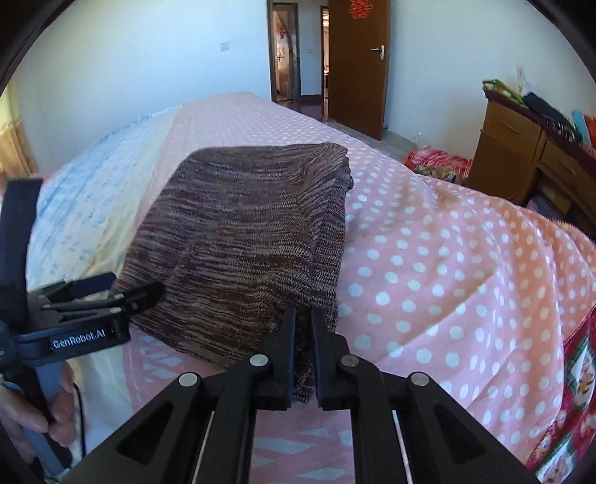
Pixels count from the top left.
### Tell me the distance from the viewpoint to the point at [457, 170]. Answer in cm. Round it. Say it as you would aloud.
One hundred twelve centimetres

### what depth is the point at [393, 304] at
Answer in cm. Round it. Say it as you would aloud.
Sixteen centimetres

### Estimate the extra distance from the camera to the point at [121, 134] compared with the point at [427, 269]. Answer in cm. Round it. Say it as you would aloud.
Sixty centimetres

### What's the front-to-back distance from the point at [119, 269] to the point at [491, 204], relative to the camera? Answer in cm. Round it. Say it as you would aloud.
Five centimetres

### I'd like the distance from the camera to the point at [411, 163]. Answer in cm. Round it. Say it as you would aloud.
One hundred forty-two centimetres

